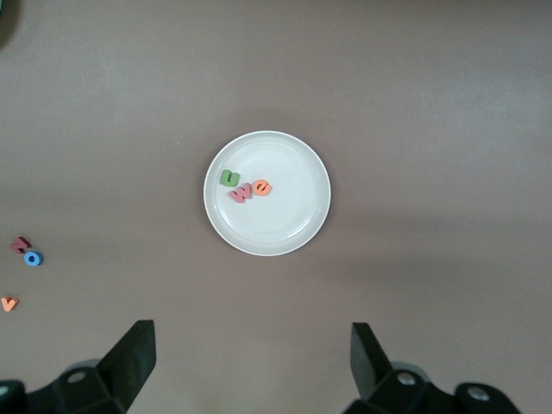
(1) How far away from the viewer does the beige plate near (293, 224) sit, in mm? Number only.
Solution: 551
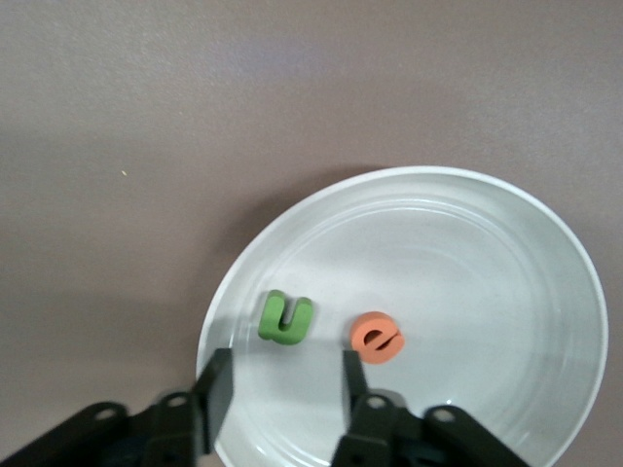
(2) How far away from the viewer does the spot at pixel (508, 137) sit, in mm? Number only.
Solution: 183
